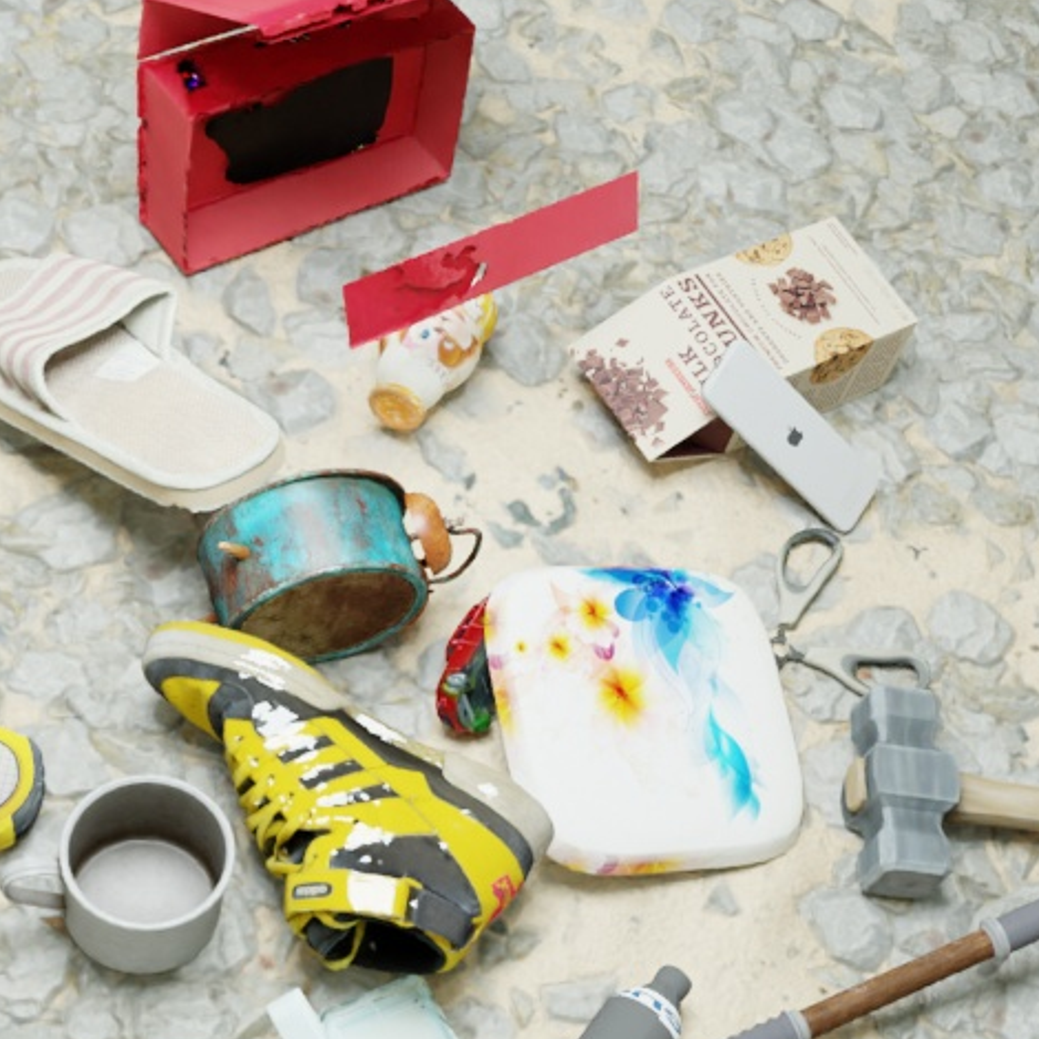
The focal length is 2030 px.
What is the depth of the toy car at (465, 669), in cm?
115.1
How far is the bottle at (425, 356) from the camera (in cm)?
123.7
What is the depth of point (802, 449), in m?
1.249
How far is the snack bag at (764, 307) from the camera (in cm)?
129.5
